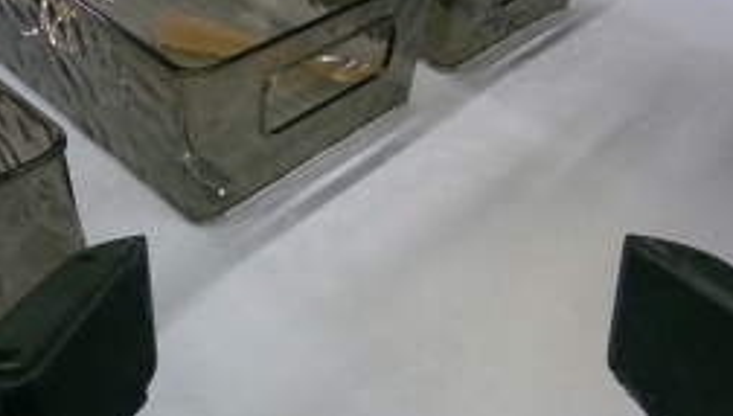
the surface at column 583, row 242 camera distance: 11 inches
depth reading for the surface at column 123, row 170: 11 inches
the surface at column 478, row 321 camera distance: 10 inches
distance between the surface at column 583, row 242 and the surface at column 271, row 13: 9 inches
